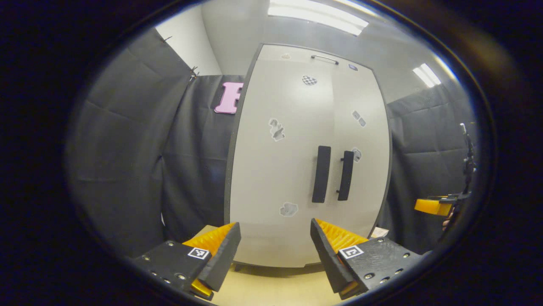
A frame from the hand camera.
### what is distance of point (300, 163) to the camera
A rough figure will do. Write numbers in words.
three hundred sixty millimetres

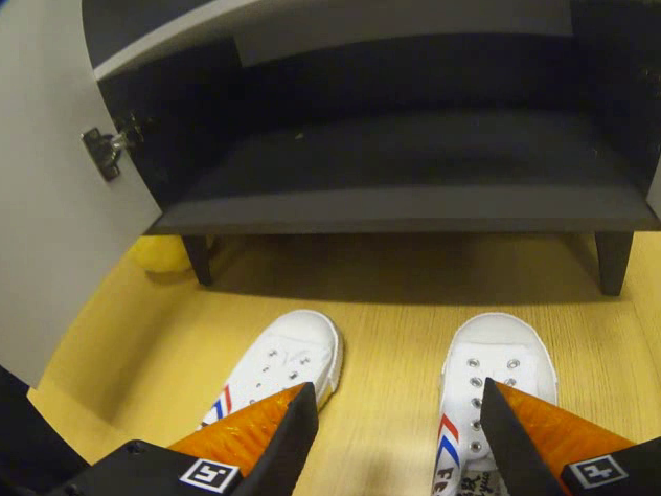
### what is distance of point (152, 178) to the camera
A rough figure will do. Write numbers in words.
three hundred nineteen millimetres

